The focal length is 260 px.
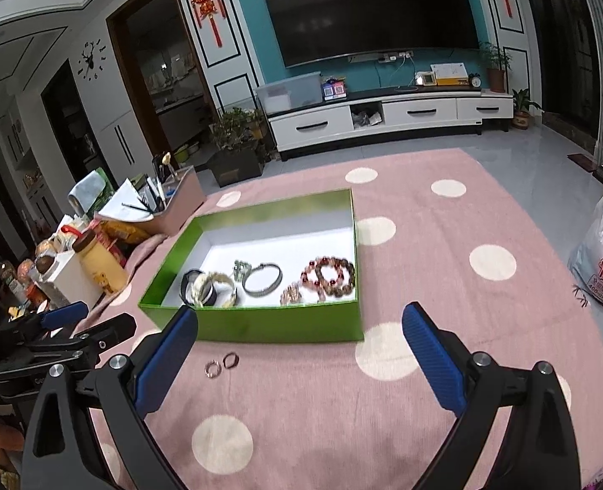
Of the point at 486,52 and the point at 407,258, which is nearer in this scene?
the point at 407,258

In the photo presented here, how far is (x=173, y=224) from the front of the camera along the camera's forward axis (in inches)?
21.82

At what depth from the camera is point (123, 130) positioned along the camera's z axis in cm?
212.0

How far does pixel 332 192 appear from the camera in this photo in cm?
37.1

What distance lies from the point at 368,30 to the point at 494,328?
2101 millimetres

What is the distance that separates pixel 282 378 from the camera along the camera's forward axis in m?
0.247

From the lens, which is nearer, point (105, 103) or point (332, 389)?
point (332, 389)

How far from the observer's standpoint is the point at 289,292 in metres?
0.328

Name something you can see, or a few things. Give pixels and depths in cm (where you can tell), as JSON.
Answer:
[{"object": "silver bangle", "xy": [262, 278]}, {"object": "green box", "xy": [263, 327], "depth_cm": 25.8}]

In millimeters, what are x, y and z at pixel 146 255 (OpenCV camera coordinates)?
(-347, 28, 507)

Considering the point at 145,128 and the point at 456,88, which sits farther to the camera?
the point at 145,128

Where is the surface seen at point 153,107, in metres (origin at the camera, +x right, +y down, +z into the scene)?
(-1.629, -1.483, 2.208)

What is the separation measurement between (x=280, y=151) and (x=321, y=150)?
31.8 centimetres

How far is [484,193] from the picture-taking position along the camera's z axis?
386mm

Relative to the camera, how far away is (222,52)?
1.626 metres

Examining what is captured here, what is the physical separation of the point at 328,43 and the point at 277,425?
2.162m

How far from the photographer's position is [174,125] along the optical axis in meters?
2.777

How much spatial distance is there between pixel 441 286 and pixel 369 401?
0.161 m
